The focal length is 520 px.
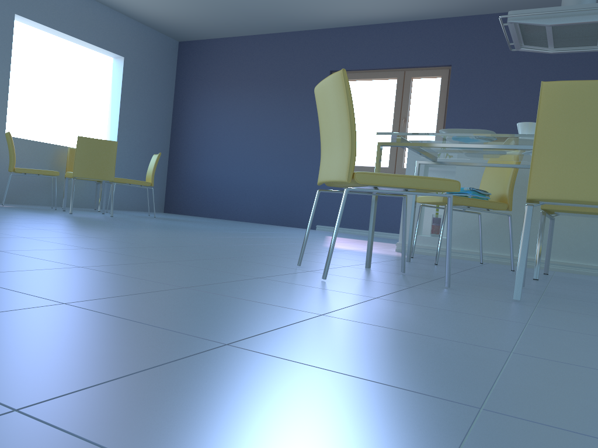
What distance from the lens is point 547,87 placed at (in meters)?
1.61

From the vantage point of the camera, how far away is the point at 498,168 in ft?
10.00

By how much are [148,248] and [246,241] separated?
3.51 feet

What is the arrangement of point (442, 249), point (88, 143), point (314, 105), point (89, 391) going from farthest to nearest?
point (314, 105) > point (88, 143) > point (442, 249) > point (89, 391)

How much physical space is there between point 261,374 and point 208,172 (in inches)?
264

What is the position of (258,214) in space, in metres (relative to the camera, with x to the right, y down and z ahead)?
(-0.53, -0.12, 6.82)

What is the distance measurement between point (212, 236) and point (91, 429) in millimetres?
2925

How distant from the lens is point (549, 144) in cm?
164

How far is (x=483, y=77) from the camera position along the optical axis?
552cm

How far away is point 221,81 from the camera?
715cm

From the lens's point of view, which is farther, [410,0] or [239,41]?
[239,41]

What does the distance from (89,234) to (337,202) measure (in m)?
3.96

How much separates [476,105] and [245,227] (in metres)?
2.78

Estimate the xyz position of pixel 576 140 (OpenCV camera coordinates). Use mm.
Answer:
(858, -259, 1599)

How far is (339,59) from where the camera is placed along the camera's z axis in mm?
6321

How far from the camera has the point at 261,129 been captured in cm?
682

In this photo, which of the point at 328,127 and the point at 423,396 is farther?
the point at 328,127

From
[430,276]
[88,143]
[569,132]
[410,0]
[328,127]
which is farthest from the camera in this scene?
[410,0]

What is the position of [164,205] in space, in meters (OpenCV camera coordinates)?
(-1.96, -0.27, 7.58)

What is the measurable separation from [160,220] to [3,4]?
9.02ft

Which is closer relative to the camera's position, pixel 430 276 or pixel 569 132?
pixel 569 132

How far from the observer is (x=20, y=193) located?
18.4 ft

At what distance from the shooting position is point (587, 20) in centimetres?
316
